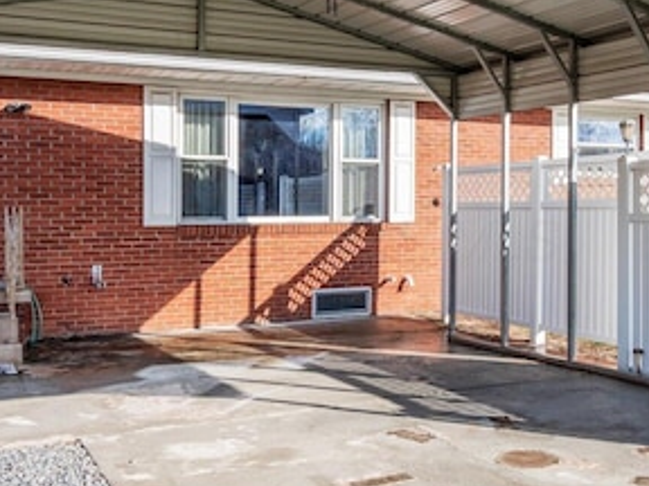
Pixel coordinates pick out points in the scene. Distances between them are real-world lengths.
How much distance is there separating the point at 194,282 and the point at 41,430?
4.69 m

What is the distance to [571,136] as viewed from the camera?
806cm

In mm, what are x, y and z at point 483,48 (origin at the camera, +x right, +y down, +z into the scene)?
(1512, -1851, 8737)

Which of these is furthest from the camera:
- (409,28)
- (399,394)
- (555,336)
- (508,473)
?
(555,336)

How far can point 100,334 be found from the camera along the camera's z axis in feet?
33.5

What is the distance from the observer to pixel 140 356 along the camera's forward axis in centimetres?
886

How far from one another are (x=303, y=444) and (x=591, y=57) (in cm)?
440

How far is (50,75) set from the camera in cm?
968

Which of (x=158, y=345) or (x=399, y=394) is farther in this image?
(x=158, y=345)

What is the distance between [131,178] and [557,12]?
5.02m

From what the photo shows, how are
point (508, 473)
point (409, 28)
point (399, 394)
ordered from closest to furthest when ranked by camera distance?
1. point (508, 473)
2. point (399, 394)
3. point (409, 28)

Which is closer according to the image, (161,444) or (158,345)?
(161,444)

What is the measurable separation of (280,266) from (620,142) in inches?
205

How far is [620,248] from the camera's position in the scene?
7523 millimetres

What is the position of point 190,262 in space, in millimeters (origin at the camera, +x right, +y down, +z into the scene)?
(-1481, 214, 10634)

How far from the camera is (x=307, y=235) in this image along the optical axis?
11212 mm

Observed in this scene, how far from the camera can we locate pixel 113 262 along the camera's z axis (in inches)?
405

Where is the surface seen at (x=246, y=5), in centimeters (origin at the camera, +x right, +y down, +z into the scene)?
(-70, -219, 869)

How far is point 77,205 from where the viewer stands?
10.1m

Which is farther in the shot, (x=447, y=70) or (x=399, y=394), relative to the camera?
(x=447, y=70)

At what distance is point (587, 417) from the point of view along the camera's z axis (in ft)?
20.1

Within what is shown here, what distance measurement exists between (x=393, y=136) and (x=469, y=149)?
1.26 m

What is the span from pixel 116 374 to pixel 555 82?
4.61 metres
